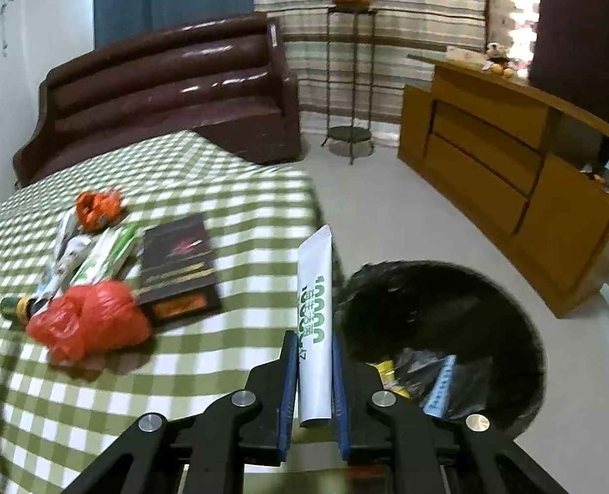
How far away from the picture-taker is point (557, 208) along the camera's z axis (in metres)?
0.74

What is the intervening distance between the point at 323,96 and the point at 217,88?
2.377 feet

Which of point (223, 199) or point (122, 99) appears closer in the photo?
point (223, 199)

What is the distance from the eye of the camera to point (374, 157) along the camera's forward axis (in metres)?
1.81

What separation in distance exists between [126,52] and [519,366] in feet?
8.04

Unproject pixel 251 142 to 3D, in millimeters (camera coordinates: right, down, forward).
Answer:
(-303, -594, 1637)

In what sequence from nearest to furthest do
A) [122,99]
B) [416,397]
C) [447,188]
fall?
[416,397] < [447,188] < [122,99]

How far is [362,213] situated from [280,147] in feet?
2.26

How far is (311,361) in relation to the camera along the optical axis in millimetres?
104

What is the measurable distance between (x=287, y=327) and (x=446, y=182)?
143.5 cm

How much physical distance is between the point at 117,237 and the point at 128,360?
10.9 cm

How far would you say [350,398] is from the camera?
0.08 m

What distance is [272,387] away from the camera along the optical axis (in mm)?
83

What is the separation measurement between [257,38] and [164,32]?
661mm

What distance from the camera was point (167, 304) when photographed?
17.2 centimetres

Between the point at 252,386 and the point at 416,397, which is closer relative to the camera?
the point at 252,386

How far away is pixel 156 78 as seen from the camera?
1.68 metres

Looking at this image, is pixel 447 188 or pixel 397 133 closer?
pixel 447 188

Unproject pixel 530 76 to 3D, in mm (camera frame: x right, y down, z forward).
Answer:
(1112, -889, 1022)

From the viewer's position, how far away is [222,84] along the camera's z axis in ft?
5.69

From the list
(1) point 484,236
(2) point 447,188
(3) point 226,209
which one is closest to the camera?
(3) point 226,209

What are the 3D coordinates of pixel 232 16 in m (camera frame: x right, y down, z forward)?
(-0.513, -1.618, 1.626)

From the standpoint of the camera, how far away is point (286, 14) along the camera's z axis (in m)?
1.70
